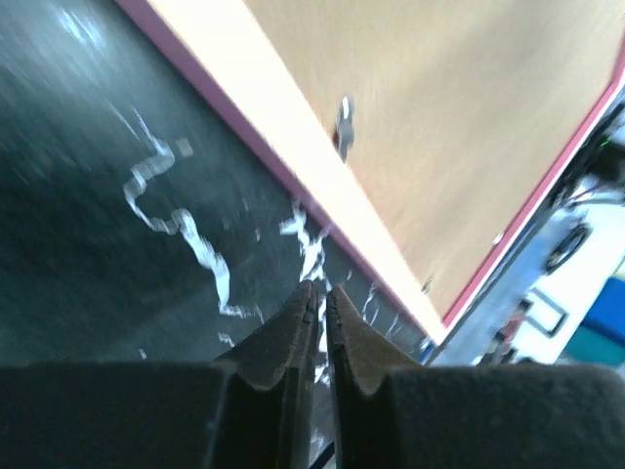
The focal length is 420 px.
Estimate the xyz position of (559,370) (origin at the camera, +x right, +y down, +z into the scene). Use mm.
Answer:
(20, 11, 32)

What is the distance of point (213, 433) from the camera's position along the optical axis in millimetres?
35

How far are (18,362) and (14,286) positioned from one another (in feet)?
0.078

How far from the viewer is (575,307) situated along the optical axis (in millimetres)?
2223

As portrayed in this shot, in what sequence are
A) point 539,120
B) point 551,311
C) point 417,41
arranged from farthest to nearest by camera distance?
1. point 551,311
2. point 539,120
3. point 417,41

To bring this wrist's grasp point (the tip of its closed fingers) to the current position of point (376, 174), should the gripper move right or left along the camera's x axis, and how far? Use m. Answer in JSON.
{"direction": "right", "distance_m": 0.024}

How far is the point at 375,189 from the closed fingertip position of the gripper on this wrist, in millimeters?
55

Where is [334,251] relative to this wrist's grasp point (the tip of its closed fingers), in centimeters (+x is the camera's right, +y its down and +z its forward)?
(0.8, -1.1, 5.2)

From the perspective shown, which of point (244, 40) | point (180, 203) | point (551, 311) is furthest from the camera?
point (551, 311)

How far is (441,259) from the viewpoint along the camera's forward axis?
0.314 m

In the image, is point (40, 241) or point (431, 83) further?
point (431, 83)

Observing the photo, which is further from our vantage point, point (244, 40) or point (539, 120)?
point (539, 120)

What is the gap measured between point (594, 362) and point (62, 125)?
283.9cm

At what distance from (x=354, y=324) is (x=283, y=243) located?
7.3 cm

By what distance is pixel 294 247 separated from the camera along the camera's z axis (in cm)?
17.5

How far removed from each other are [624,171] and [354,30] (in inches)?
23.63

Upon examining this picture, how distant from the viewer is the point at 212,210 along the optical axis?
5.20 inches

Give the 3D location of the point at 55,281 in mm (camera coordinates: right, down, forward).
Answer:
(-64, 12, 106)

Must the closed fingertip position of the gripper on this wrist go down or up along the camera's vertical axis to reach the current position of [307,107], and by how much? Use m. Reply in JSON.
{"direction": "up", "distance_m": 0.056}

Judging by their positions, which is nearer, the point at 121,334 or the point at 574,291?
the point at 121,334

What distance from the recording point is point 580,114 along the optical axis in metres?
0.410

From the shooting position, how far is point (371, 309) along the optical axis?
279mm

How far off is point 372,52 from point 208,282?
0.309 ft

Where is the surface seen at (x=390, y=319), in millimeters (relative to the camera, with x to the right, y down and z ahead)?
(59, 65, 317)

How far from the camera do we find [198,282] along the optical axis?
144mm

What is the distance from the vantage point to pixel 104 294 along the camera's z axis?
0.390 ft

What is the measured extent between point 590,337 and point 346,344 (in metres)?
2.811
